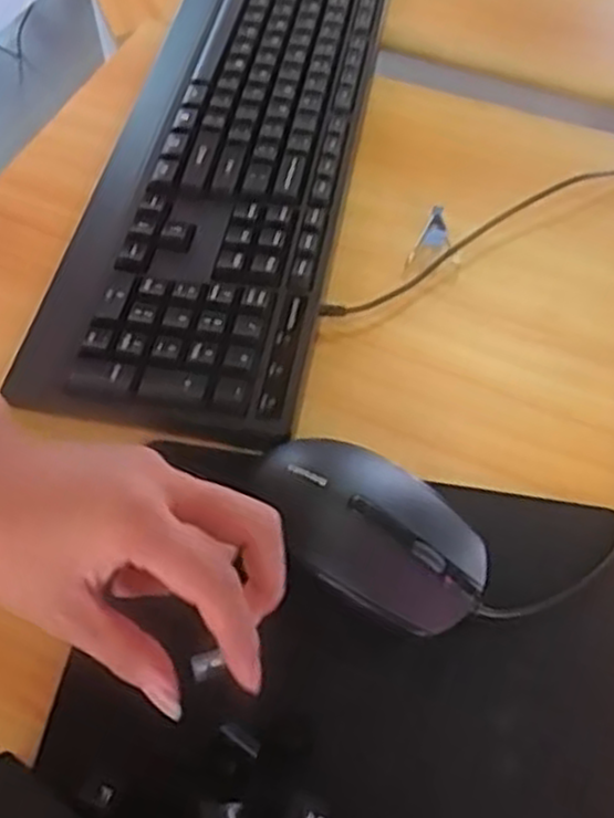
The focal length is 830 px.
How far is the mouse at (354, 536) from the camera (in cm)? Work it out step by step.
Opposite edges: (259, 460), (479, 608)
Actual size ≈ 11.7 cm
Size in pixels = √((479 - 259)² + (608 - 460)²) = 265 px
Distance from the camera = focal length × actual size / size in pixels = 830 × 11.7 / 265 = 36.6 cm
